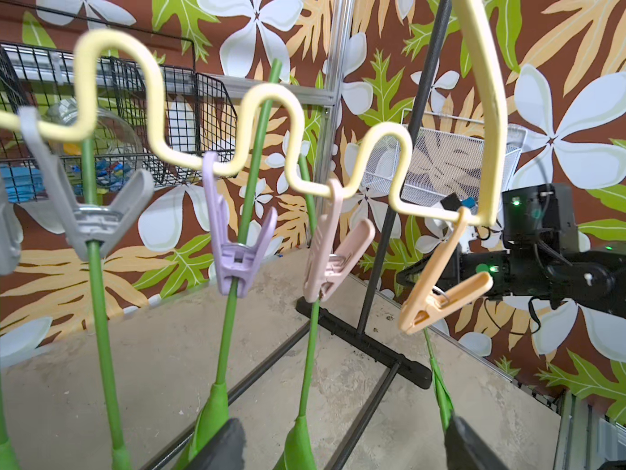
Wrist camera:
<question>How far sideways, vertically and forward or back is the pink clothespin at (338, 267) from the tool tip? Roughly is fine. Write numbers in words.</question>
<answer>left by one centimetre, up by one centimetre and forward by eight centimetres</answer>
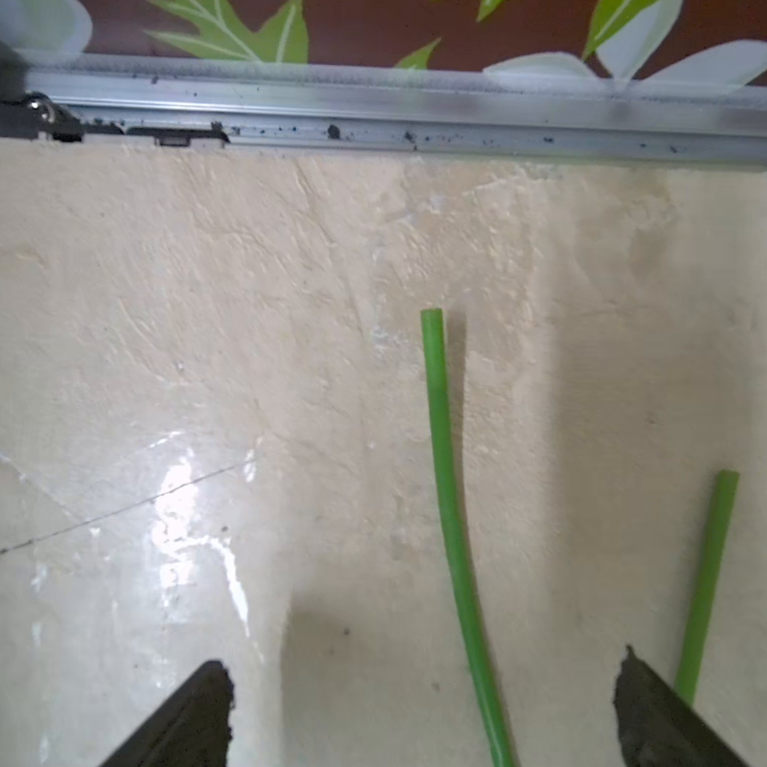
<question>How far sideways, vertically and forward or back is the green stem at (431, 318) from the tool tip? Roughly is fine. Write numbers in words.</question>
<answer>right by zero centimetres, up by five centimetres and forward by six centimetres</answer>
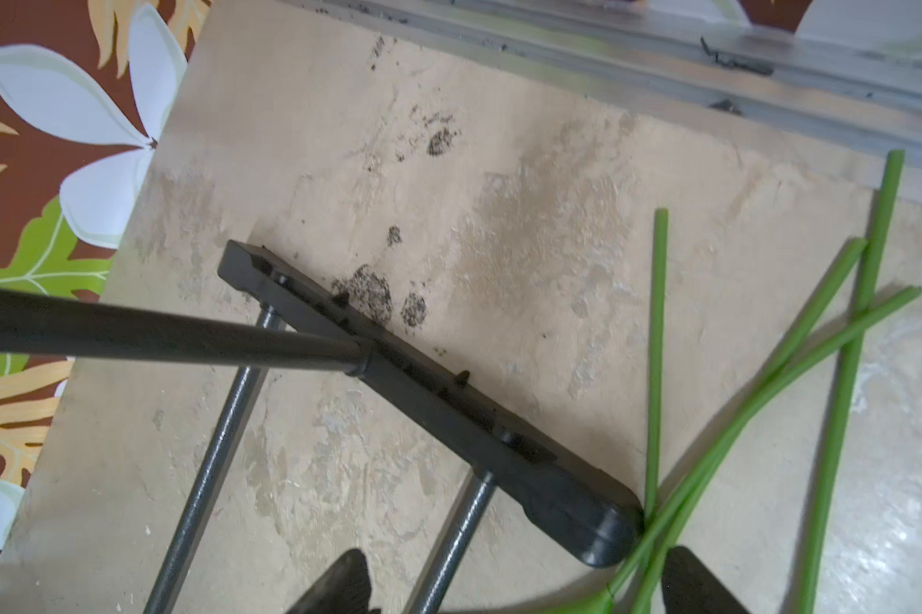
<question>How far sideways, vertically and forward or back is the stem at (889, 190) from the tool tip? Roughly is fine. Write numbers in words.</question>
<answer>right by fourteen centimetres, up by seven centimetres and forward by nine centimetres</answer>
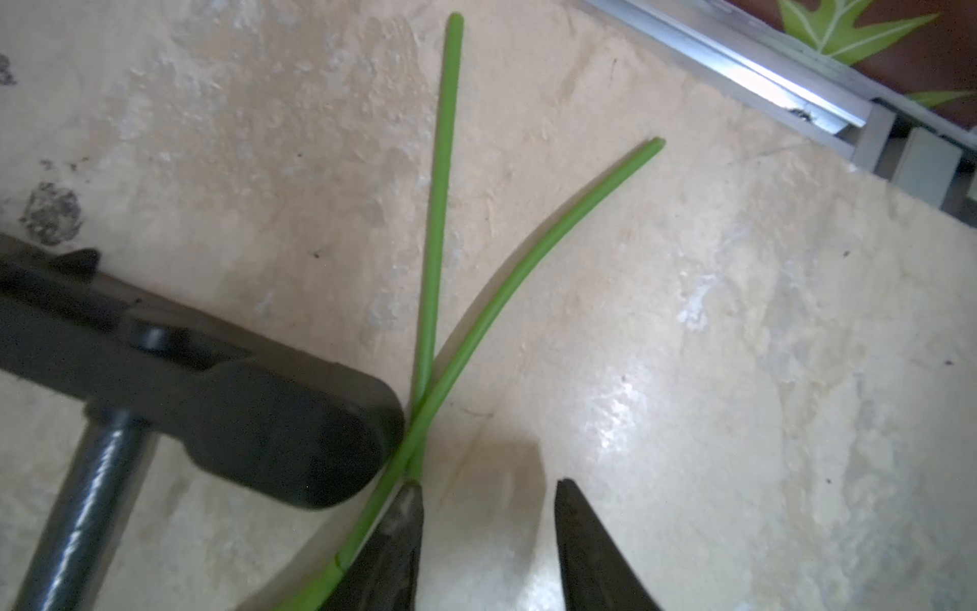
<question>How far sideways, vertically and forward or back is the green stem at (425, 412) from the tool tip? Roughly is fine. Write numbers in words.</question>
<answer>left by two centimetres, up by one centimetre and forward by two centimetres</answer>
